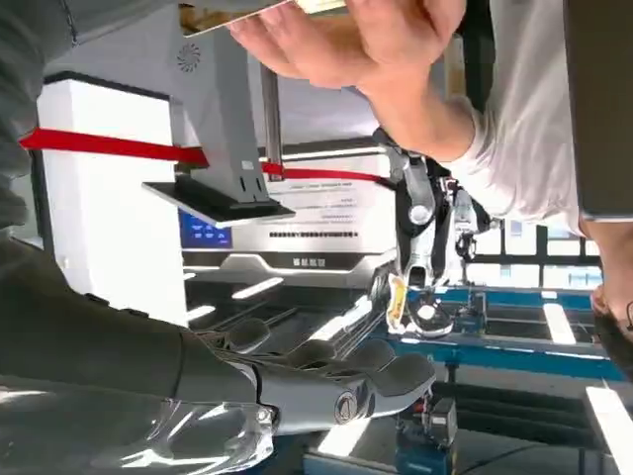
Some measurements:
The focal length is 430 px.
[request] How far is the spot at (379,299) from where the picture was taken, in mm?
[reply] 5934mm
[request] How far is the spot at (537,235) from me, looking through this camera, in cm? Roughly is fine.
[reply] 816cm
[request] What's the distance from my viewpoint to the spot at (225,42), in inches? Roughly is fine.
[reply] 55in
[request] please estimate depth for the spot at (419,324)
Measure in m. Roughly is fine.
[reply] 2.20m
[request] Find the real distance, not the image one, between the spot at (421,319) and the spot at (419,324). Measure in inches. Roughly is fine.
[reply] 1in
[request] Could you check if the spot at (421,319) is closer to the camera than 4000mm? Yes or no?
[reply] yes
